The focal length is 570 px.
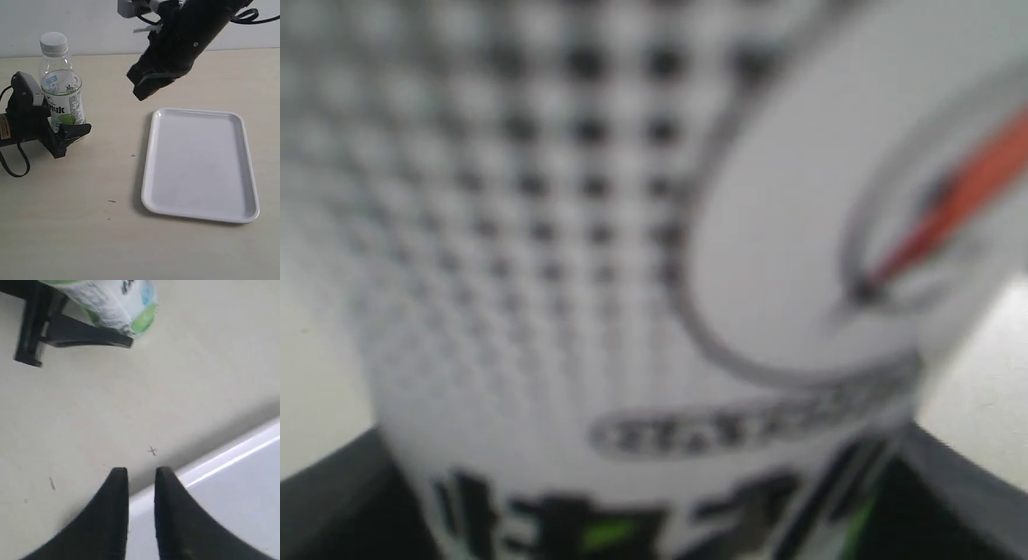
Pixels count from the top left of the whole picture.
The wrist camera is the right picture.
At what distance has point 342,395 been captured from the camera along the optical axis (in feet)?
0.61

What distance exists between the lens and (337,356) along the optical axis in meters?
0.20

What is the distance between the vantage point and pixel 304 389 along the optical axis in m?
0.19

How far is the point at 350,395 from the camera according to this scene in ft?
0.60

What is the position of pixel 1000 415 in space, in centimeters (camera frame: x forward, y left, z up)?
(15.3, -9.2, -4.3)

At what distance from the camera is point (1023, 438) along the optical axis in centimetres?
14.8

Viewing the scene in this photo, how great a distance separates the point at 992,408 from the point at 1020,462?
16 mm

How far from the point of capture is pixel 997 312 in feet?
0.59

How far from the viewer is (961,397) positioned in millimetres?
158

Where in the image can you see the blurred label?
(631, 291)

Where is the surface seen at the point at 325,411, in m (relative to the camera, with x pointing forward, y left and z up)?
(0.181, 0.101, -0.049)

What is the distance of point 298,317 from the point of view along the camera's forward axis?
0.22 metres

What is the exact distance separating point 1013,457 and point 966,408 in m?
0.01
